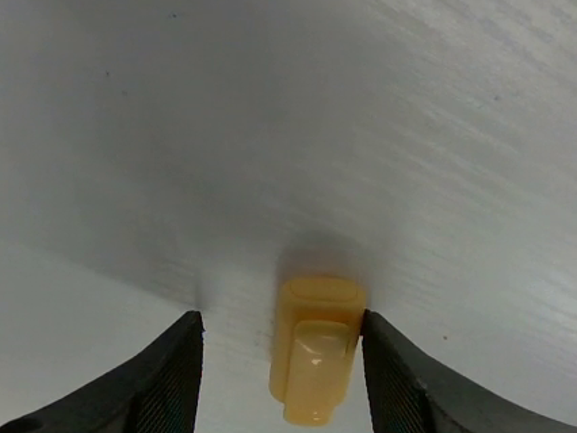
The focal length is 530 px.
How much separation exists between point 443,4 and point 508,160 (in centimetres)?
4.1

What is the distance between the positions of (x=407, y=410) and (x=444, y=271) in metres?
0.06

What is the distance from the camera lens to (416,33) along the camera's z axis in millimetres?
116

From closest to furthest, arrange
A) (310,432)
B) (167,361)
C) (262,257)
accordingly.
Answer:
(167,361) < (262,257) < (310,432)

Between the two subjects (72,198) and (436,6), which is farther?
(72,198)

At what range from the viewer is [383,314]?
155 millimetres

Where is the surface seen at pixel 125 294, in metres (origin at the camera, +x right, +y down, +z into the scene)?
(-0.047, 0.022, 0.151)

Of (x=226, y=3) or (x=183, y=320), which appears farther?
(x=183, y=320)

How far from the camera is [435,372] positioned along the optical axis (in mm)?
97

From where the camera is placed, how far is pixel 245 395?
0.564 feet

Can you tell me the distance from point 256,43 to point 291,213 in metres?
0.04

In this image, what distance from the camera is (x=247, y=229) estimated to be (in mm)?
140

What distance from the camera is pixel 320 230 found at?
0.461 ft

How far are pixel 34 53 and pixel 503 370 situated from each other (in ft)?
0.52

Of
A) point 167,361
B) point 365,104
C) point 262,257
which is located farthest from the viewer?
point 262,257

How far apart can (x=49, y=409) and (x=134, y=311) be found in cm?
7.3

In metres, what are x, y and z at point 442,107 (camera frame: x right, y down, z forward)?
(0.036, -0.025, 0.124)

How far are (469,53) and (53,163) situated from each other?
101mm

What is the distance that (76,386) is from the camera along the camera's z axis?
170mm

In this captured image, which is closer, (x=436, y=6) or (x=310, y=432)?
(x=436, y=6)

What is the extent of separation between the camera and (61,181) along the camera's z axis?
0.438 feet

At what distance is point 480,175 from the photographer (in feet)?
0.43

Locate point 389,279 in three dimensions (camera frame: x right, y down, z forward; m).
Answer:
(0.028, 0.018, 0.148)
